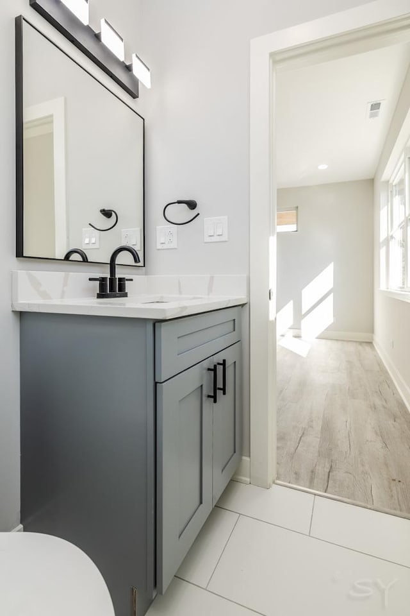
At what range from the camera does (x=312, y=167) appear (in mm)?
4637

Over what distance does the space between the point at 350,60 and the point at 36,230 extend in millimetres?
2652

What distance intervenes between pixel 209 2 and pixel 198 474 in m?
2.13

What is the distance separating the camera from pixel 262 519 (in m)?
1.33

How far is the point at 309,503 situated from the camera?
1.43 metres

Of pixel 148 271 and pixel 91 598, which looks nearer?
pixel 91 598

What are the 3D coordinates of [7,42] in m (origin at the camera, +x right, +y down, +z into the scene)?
(-0.66, -0.88, 1.07)

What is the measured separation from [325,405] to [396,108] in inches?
113

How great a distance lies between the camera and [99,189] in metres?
1.49

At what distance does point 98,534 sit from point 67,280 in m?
0.90

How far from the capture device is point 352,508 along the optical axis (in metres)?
1.39

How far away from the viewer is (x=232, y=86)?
1.54 meters

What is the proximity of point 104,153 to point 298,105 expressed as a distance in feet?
7.79

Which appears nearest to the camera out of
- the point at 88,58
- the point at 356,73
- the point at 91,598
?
the point at 91,598

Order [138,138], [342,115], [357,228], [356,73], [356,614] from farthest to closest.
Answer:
[357,228] > [342,115] > [356,73] > [138,138] > [356,614]

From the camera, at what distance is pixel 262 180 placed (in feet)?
4.83

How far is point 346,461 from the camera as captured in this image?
1763 mm

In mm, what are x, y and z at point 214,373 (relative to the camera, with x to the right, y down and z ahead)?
(34, 239, 1177)

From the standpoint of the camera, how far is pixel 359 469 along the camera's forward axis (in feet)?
5.53

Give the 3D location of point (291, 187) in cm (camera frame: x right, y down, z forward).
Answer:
(151, -209, 556)

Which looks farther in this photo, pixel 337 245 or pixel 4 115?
pixel 337 245

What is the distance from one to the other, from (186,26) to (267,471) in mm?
2251
